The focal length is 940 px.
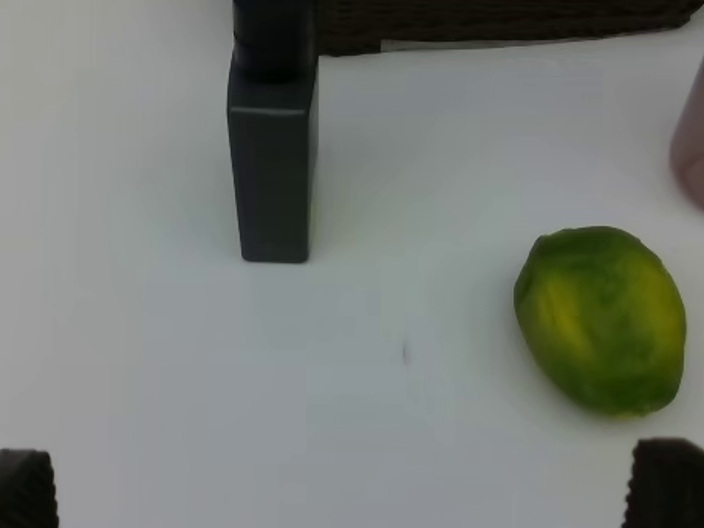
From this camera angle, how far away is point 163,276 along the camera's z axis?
451 millimetres

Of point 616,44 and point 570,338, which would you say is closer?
point 570,338

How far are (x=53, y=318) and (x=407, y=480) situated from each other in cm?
17.9

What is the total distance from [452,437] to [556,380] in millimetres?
50

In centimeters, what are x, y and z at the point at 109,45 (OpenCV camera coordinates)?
(-14.4, -13.0, 55.1)

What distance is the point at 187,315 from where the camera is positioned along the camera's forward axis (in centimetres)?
43.8

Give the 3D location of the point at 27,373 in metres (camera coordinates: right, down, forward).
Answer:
(-0.145, 0.049, 0.417)

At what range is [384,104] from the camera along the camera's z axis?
20.70 inches

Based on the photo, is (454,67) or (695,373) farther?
(454,67)

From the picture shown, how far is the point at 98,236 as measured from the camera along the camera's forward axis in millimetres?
465

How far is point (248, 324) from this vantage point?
435 millimetres

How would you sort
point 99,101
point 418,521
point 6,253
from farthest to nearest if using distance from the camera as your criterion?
point 99,101 → point 6,253 → point 418,521

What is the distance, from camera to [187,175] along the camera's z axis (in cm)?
49.0

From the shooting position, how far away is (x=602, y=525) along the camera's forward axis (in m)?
0.382

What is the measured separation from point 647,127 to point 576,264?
0.156m

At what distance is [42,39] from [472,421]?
0.342m

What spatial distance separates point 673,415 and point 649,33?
25.1 centimetres

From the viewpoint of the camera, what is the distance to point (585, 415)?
1.351 feet

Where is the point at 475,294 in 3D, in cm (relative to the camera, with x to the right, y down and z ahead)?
(5.8, 1.5, 44.9)

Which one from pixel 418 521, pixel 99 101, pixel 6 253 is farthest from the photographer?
pixel 99 101

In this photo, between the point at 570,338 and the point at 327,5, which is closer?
the point at 570,338

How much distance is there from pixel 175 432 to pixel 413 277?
0.134 meters

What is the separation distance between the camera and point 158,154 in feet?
1.639
